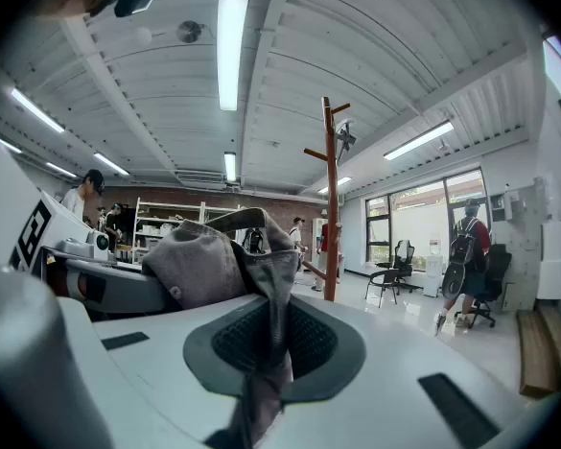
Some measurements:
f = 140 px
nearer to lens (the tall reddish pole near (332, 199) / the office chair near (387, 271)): The tall reddish pole.
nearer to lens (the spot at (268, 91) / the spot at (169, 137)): The spot at (268, 91).
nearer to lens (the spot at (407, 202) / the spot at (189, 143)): The spot at (189, 143).
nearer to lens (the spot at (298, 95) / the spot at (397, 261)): The spot at (298, 95).
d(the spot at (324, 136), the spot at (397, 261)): 3.44 m.
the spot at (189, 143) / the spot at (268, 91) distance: 1.93 m.
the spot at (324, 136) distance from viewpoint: 2.19 m.
